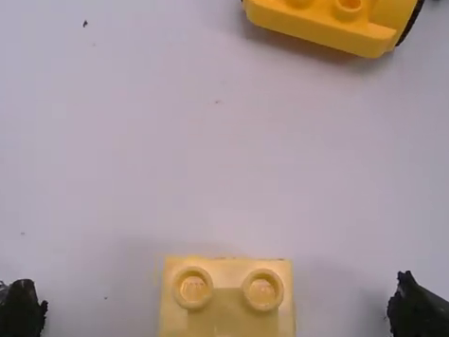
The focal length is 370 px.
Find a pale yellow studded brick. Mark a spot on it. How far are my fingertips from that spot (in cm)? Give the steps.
Where the fingertips would meet: at (212, 302), depth: about 9.5 cm
Pale yellow studded brick: at (226, 335), depth: about 8.5 cm
Ahead = object depth - fingertip depth = 8.5 - 9.5 = -1.0 cm
Right of the fingertips: about 0.3 cm
Down from the fingertips: about 0.4 cm
Distance = sqrt(ahead^2 + right^2 + down^2) = sqrt((-1.0)^2 + 0.3^2 + 0.4^2) = 1.1 cm
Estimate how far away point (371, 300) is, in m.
0.107
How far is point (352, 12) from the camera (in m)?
0.118
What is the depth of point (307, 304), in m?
0.107
